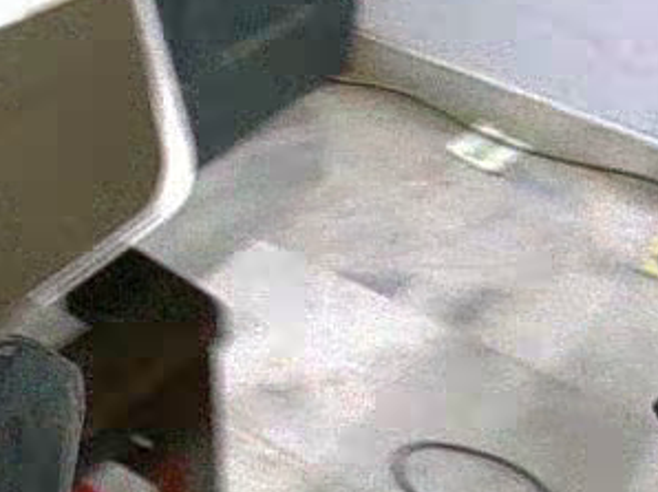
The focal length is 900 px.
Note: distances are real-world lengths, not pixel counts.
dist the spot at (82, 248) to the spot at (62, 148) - 5.0 centimeters.
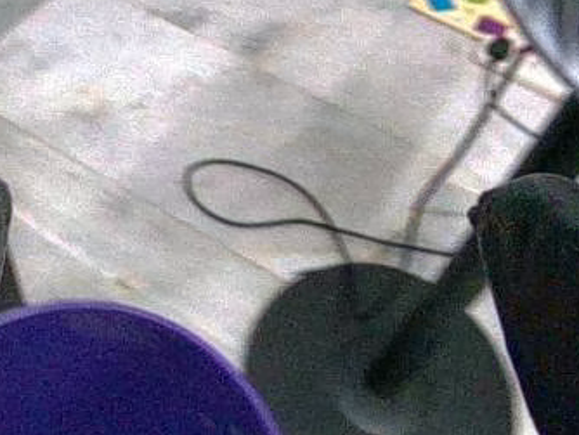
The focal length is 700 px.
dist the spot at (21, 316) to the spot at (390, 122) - 68.2 centimeters.
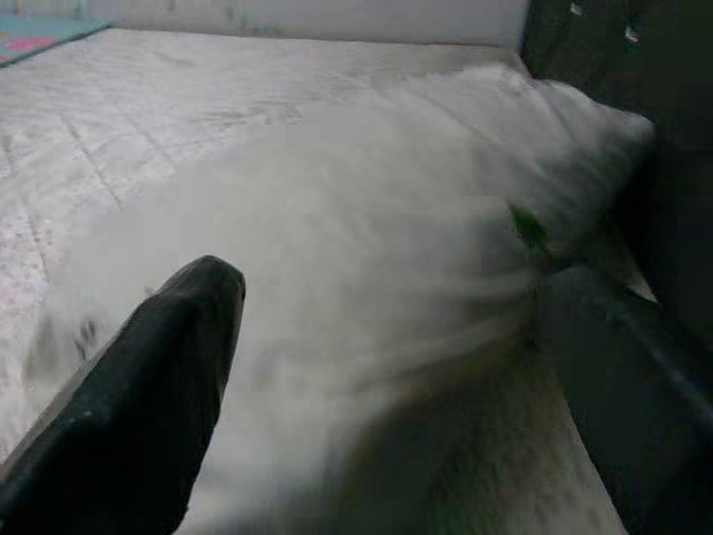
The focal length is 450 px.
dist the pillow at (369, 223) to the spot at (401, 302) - 6.1 centimeters.
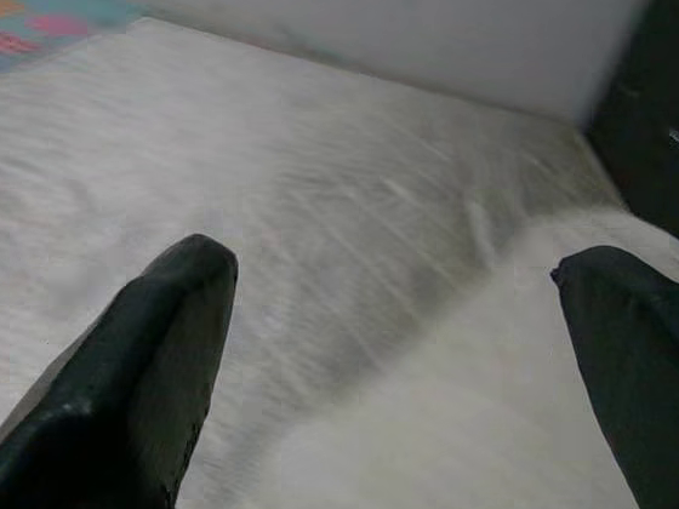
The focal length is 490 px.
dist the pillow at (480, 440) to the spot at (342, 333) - 26.0 centimeters.
